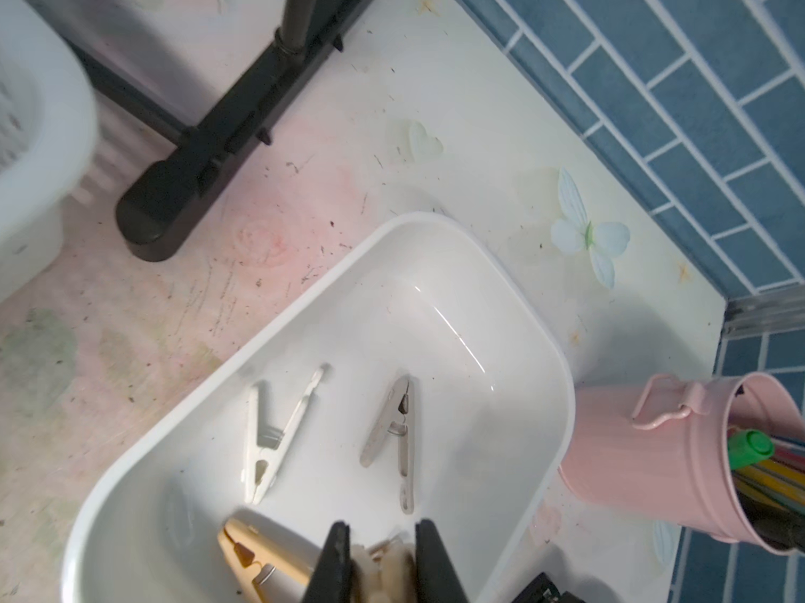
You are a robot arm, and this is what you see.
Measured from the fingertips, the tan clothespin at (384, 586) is 16 millimetres away.
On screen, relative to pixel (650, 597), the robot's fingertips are higher.
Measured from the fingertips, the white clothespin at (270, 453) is 123 millimetres away.
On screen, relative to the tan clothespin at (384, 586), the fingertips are higher.
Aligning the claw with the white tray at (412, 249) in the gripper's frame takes 22 millimetres right and 29 millimetres up.
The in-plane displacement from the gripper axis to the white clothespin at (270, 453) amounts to 60 millimetres left and 60 millimetres down.
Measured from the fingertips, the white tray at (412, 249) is 169 millimetres away.
